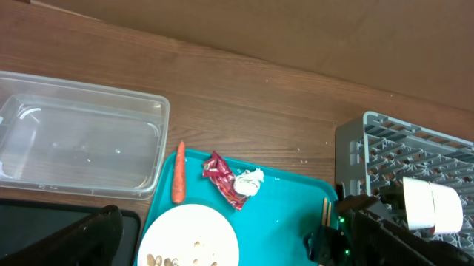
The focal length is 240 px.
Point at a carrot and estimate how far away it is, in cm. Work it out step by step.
Pixel: (178, 191)
Opposite edges: (178, 145), (178, 203)
Apparent size = 203 - 145 = 58 px
Physical size ≈ 11.8 cm
Depth = focal length * physical size / apparent size = 240 * 11.8 / 58 = 48.8 cm
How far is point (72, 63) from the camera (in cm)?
55.4
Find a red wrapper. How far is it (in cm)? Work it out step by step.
Pixel: (218, 172)
Opposite edges: (206, 161), (246, 200)
Apparent size = sqrt((246 - 206)^2 + (200 - 161)^2) = 56 px
Physical size ≈ 12.0 cm
Depth = focal length * physical size / apparent size = 240 * 12.0 / 56 = 51.4 cm
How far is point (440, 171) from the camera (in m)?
0.660
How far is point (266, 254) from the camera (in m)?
0.500
